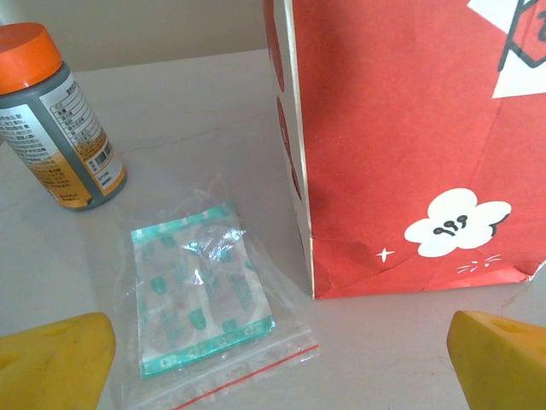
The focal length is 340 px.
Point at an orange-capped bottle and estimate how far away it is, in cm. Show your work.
Location: (55, 120)
Opposite edges: (5, 141), (84, 96)
Apparent size = sqrt((84 - 5)^2 + (141 - 96)^2) = 91 px
Actual size ≈ 5.1 cm
Depth = focal length * actual size / apparent size = 340 * 5.1 / 91 = 19.1 cm
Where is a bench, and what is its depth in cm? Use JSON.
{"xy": [213, 112], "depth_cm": 31.1}
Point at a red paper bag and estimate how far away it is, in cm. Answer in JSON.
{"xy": [410, 145], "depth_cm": 9.9}
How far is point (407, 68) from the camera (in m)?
0.084
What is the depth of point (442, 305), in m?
0.164
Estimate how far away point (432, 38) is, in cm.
7.9
